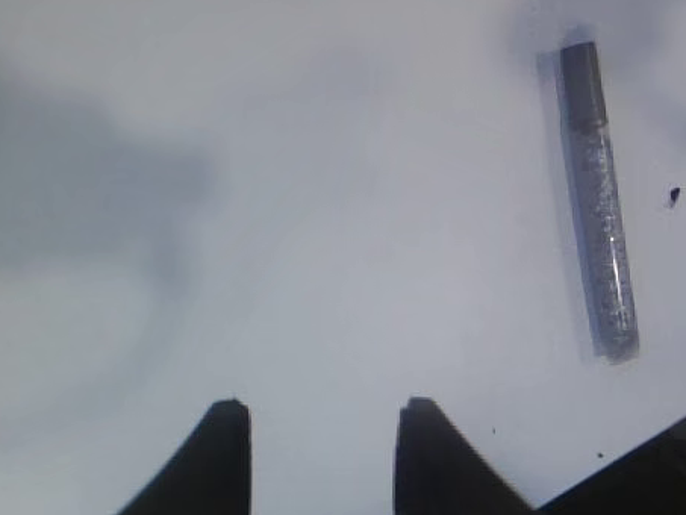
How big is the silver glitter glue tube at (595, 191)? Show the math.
True size ≈ 12.6 cm
Opposite edges: (575, 45), (618, 359)
Size in pixels = sqrt((618 - 575)^2 + (359 - 45)^2) = 317 px
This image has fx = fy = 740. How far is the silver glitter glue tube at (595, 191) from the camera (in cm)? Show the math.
Depth = focal length * true size / size in pixels = 740 * 12.6 / 317 = 29.4 cm
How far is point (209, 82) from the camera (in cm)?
28.4
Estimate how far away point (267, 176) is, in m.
0.290
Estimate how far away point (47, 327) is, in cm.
29.2
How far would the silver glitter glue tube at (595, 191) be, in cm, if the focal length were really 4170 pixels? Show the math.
Depth = focal length * true size / size in pixels = 4170 * 12.6 / 317 = 165.7 cm
